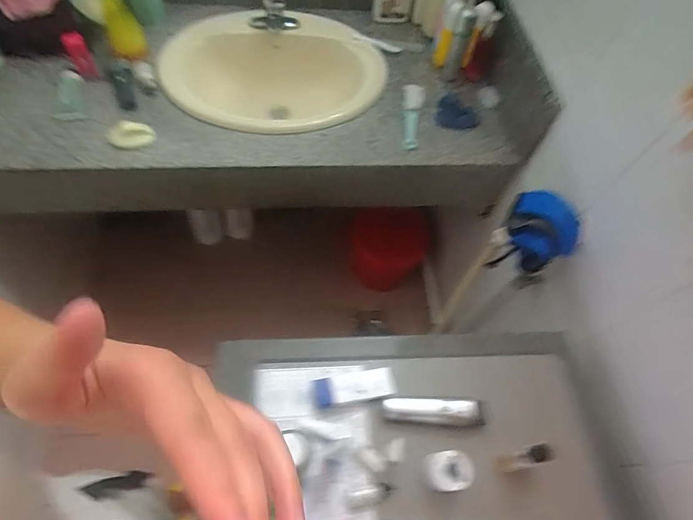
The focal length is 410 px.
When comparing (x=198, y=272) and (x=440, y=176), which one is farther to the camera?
(x=198, y=272)

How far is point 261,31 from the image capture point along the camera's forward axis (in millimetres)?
1083

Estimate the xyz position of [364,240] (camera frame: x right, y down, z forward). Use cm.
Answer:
(6.8, -7.4, 155.6)

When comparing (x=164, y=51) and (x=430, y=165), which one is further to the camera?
(x=164, y=51)

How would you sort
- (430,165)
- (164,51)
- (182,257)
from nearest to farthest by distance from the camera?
(430,165) < (164,51) < (182,257)

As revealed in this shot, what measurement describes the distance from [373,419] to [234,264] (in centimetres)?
118.9

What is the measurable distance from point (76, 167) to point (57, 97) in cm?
21.4

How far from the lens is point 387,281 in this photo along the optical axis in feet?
5.358

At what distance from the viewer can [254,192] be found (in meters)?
0.942

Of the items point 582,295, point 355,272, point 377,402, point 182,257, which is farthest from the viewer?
point 355,272

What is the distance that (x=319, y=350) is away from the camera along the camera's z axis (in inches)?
24.43

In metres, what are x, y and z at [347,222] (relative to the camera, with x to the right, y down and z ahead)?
(0.002, -0.138, 1.532)

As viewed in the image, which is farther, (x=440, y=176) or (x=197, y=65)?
(x=197, y=65)

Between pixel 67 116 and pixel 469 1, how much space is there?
97.2 centimetres

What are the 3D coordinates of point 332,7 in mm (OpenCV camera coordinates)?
(-38, -704, 1147)

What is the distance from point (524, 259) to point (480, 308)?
0.367 m

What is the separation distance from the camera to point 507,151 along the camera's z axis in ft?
3.029

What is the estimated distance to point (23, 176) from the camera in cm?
82.8

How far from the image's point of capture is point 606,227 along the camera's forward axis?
775 mm

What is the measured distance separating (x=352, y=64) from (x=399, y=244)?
2.116 feet

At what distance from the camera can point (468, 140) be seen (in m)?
0.938

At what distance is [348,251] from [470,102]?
756 mm

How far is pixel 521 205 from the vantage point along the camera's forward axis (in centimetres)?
70.7
